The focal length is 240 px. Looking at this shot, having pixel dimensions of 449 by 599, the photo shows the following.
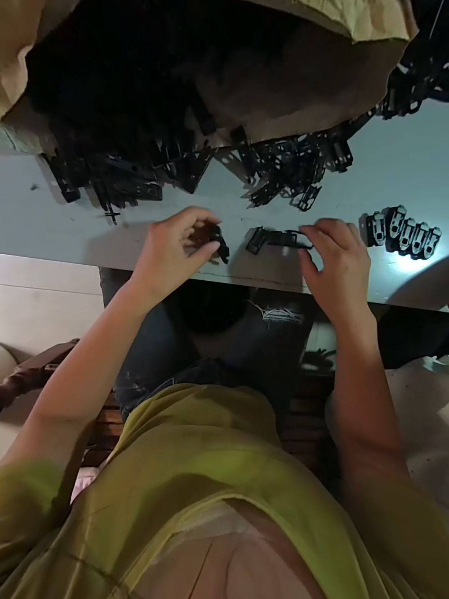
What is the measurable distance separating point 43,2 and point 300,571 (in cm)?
47.3

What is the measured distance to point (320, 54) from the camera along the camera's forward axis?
29.1 cm

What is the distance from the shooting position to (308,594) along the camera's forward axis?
0.510 ft

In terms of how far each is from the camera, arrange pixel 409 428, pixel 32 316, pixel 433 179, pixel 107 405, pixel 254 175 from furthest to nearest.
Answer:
pixel 32 316 > pixel 107 405 > pixel 433 179 > pixel 409 428 > pixel 254 175

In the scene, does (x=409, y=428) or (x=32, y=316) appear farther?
(x=32, y=316)

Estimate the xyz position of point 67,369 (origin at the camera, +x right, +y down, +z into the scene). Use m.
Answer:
(-0.177, 0.079, 0.270)

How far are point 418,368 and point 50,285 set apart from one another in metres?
1.134

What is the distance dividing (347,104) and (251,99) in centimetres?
11.7

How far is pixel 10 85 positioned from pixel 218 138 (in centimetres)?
22.2

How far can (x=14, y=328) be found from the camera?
869 mm

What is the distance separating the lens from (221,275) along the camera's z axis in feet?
1.165

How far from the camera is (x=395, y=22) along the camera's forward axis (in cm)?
16.6

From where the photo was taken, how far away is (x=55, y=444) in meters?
0.250

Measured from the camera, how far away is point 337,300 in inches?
10.88

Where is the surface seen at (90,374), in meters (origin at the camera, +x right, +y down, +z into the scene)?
(-0.160, 0.090, 0.287)

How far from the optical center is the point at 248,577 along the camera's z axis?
15.8 centimetres

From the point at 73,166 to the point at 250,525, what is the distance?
1.395 ft

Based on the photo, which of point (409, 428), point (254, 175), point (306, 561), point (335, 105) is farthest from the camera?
point (409, 428)

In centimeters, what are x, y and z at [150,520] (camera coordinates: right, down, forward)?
(-5.5, 16.4, 17.8)

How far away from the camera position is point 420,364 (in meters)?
0.451

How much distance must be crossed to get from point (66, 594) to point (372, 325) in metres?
0.352

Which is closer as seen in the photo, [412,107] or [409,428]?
[412,107]
